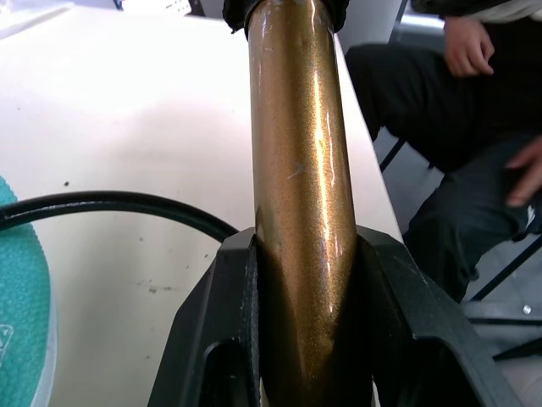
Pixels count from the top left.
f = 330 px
Q: Tell me the distance from the viewpoint to the seated person at (458, 110). (in cm) Digits only.
A: 82
Q: Straight-line distance, the surface at (331, 192) to the seated person at (458, 110), in cm? Digits only.
A: 89
Q: camera to the surface at (461, 104) distance pls
(in cm) Digits only.
A: 81
Q: Would you say the surface at (26, 298) or the surface at (328, 336) is farther from the camera?
A: surface at (26, 298)
Q: What's the z-distance of the surface at (325, 133) from the camera, in cm? Digits only.
A: 8
